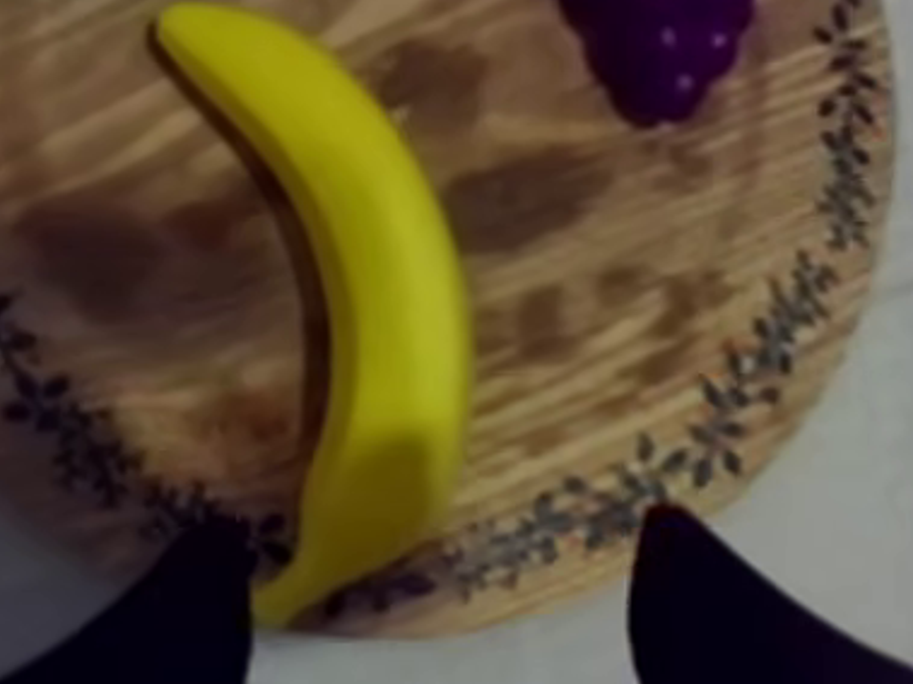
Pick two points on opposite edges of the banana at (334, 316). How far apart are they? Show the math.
True size ~ 13.9 cm
Opposite edges: (282, 26), (380, 566)
Size in the image = sqrt((380 - 282)**2 + (566 - 26)**2) = 549 px
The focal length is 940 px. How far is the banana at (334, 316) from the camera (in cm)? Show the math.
Depth = focal length * true size / size in the image = 940 * 13.9 / 549 = 23.8 cm
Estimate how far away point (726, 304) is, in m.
0.275
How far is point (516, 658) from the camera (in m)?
0.277
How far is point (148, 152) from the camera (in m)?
0.239
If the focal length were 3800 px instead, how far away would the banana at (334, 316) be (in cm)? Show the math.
Depth = focal length * true size / size in the image = 3800 * 13.9 / 549 = 96.2 cm
